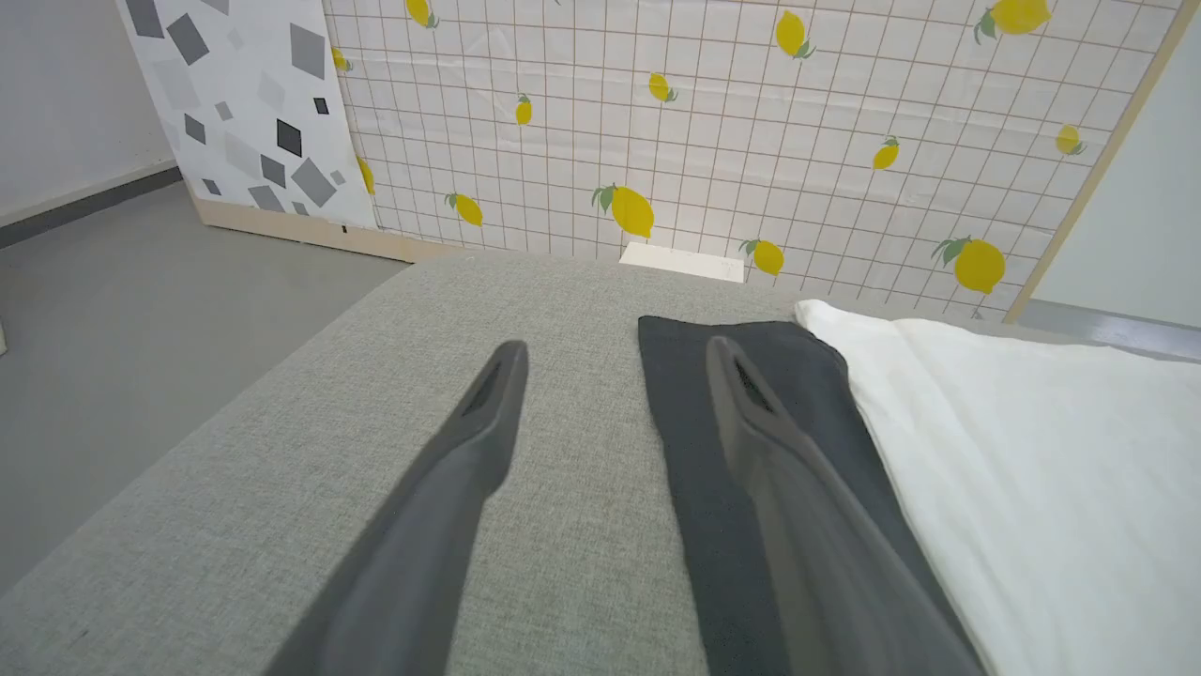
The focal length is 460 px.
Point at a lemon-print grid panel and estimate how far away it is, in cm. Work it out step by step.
Pixel: (714, 122)
Endpoints: (366, 161), (1095, 161)
Span in pixels = 1095 - 366 = 729 px
Real span: about 124.1 cm
Depth = focal length * real span / span in pixels = 460 * 124.1 / 729 = 78.3 cm
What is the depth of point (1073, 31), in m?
0.558
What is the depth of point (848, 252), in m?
0.796
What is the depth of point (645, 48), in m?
0.708
